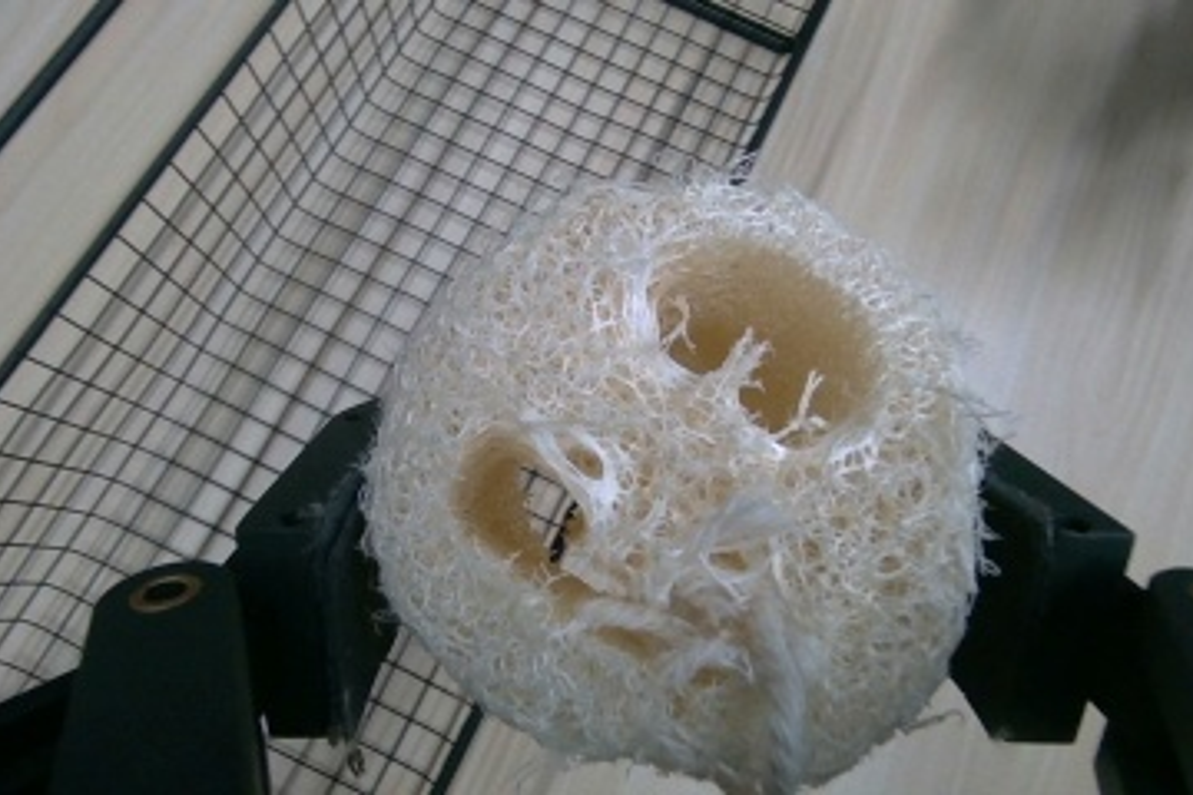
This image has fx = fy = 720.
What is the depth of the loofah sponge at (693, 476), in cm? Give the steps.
Physical span ≈ 5.8 cm
Edge pixels: (387, 410), (980, 539)
Apparent span = √((980 - 387)² + (539 - 410)²) = 607 px
Distance = focal length × physical span / apparent span = 720 × 5.8 / 607 = 6.9 cm
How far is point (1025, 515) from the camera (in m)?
0.072
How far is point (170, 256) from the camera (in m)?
0.270
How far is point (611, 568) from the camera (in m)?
0.063
